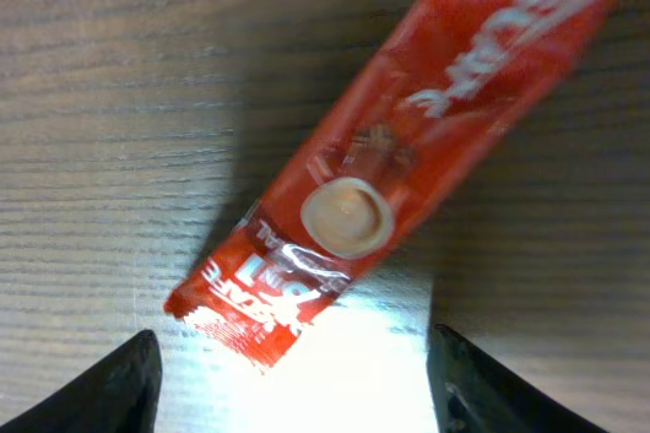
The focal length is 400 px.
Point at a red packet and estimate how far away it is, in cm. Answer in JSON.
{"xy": [476, 55], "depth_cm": 7.0}
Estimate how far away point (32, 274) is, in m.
0.119
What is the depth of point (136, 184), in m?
0.104
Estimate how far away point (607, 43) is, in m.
0.076
